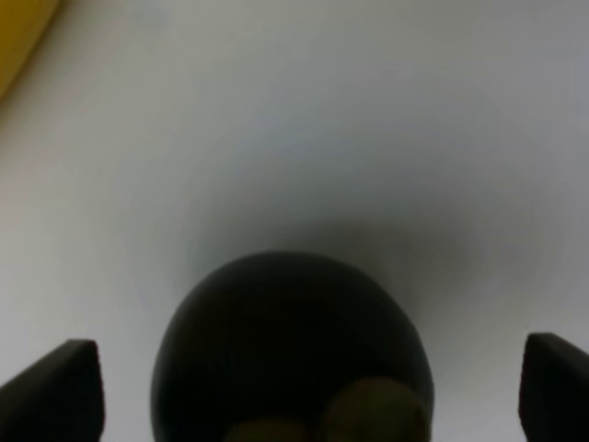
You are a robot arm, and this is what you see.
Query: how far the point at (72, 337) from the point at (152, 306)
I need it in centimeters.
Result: 2.8 centimeters.
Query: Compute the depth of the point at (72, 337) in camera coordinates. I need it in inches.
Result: 7.0 inches.
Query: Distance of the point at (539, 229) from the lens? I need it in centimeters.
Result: 15.9 centimeters.
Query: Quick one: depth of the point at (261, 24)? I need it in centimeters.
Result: 15.0 centimeters.
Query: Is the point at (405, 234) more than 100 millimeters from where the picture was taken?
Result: Yep.
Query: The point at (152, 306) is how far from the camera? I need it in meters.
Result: 0.174 meters.
